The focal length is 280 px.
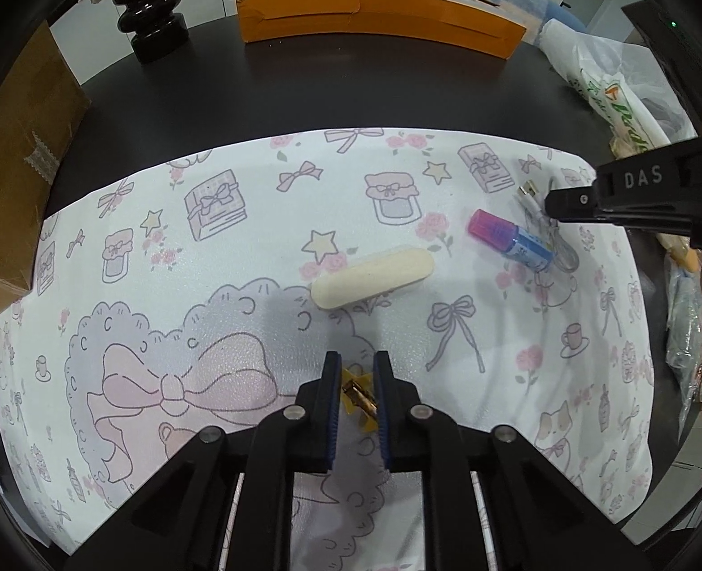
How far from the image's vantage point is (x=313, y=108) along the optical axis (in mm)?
172

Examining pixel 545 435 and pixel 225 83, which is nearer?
pixel 545 435

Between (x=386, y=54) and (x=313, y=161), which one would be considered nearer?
(x=313, y=161)

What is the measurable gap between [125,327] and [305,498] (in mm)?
142

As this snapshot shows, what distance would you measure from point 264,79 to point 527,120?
0.816ft

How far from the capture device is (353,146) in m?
0.16

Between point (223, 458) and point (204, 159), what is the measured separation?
177mm

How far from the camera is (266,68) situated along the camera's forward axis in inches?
7.29

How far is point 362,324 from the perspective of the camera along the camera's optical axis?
13.7cm

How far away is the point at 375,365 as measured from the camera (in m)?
0.11

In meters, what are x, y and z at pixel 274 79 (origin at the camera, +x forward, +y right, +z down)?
(0.180, -0.066, -0.174)

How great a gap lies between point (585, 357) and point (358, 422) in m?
0.17

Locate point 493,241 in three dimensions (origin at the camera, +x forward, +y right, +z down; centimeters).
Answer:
(14.8, 8.5, -2.7)

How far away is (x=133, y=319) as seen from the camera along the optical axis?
0.416 ft

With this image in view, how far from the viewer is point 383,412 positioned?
3.17 inches

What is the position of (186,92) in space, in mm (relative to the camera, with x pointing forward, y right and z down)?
(175, -153, -178)

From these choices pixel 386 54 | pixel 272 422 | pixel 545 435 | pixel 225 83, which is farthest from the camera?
pixel 386 54

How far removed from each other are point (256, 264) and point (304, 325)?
4.1cm

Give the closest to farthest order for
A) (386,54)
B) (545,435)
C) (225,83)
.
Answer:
(545,435) → (225,83) → (386,54)

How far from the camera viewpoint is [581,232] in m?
0.17

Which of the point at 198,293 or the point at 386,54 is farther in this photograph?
the point at 386,54

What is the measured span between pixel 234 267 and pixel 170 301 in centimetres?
4.4

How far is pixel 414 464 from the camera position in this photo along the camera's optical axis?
0.06 meters
